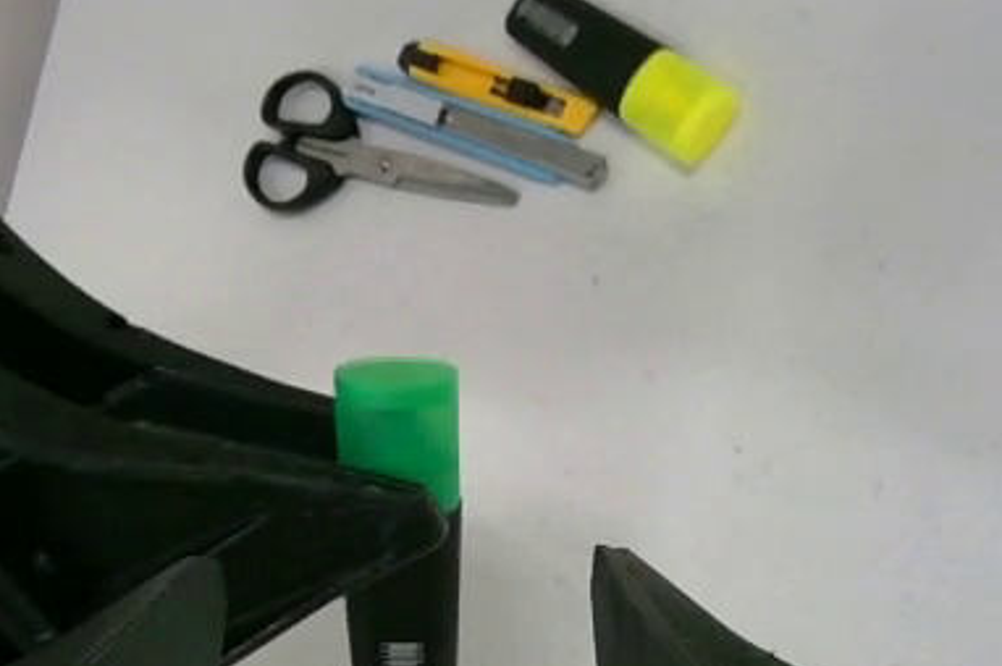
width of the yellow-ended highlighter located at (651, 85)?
25mm
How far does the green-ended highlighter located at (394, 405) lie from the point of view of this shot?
209mm
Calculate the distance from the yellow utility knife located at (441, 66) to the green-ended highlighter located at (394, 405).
246mm
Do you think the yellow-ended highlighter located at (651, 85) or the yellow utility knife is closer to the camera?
the yellow-ended highlighter
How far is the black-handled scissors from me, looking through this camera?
451mm
